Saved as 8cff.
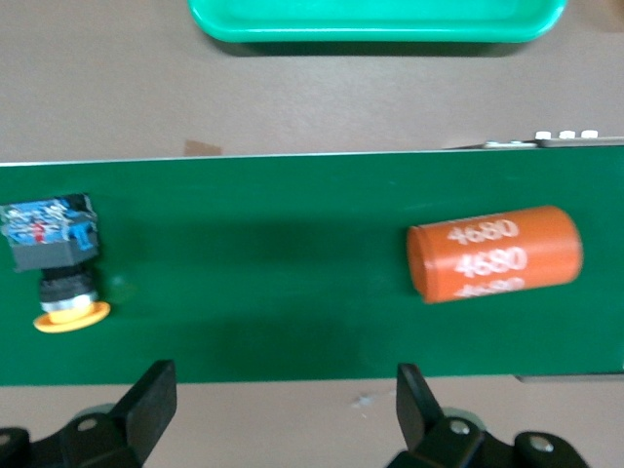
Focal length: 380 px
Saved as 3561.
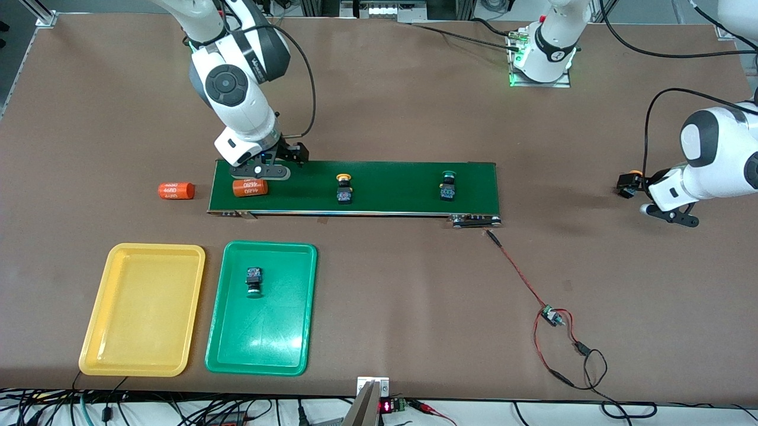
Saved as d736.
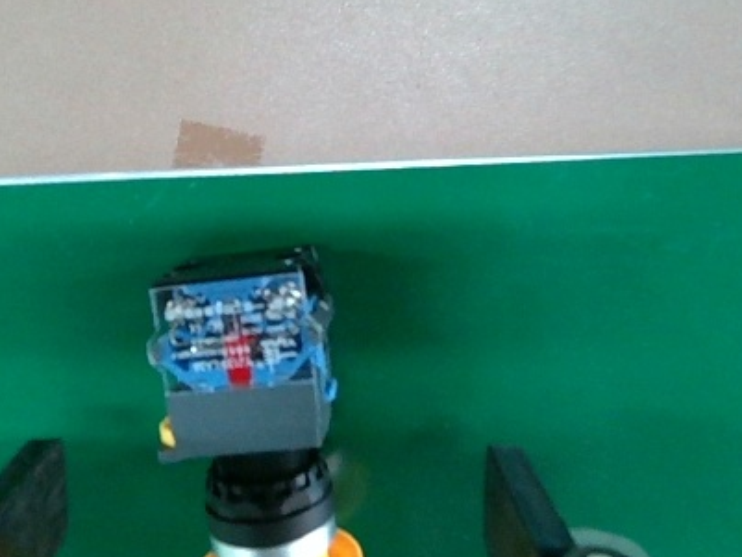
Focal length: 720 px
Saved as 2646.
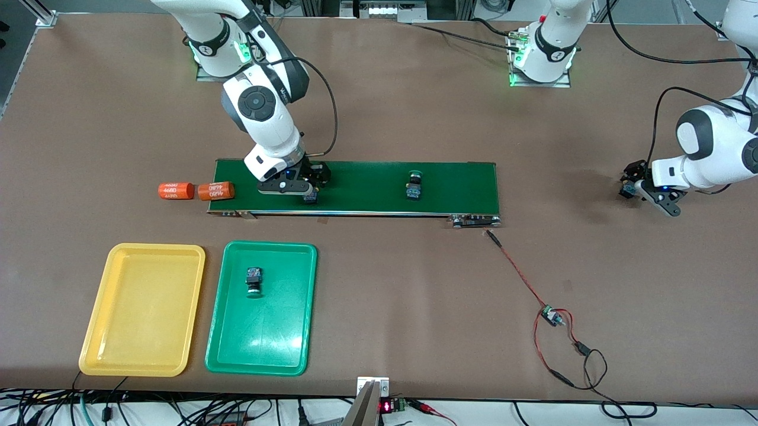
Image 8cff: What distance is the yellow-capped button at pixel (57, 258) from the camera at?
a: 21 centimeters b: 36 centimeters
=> a: 21 centimeters
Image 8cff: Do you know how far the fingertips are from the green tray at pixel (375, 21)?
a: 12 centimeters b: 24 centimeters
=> b: 24 centimeters
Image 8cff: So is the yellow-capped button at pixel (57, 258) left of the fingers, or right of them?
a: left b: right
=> a: left
